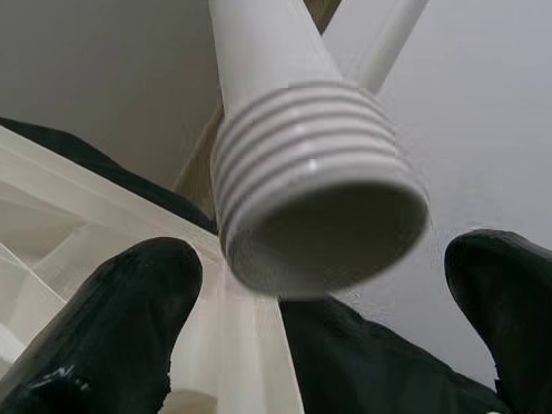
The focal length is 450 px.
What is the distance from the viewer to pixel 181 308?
0.287ft

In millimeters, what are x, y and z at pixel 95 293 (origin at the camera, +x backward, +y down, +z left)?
(-70, 13, 28)

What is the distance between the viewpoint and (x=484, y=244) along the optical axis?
8.9 cm

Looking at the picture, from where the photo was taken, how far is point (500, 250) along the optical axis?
0.084 meters

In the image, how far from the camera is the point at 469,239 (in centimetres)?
9.4

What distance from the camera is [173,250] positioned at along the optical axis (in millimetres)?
88

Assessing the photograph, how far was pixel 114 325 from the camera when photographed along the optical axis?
0.066m

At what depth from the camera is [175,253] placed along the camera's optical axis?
88 mm

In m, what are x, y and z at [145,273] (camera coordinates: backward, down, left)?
(-0.076, 0.011, 0.022)

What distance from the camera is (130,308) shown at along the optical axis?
0.070m

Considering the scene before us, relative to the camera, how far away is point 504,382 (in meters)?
0.082
